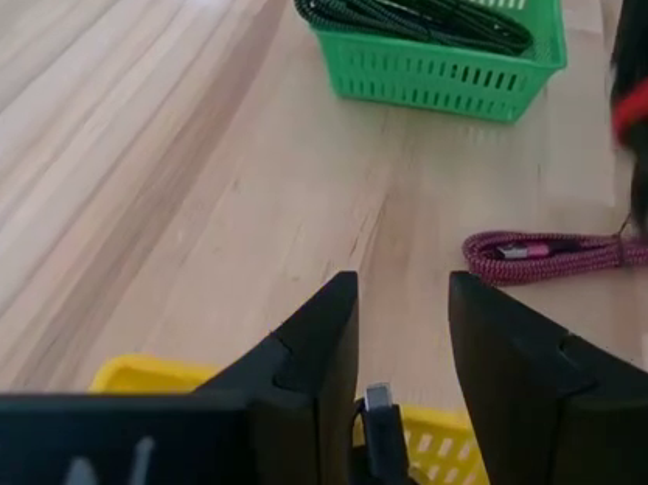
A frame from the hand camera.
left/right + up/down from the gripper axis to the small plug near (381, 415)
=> 0.4 centimeters left; 5.7 centimeters down
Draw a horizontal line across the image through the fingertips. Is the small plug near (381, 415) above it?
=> no
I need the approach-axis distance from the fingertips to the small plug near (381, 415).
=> about 2.8 centimeters
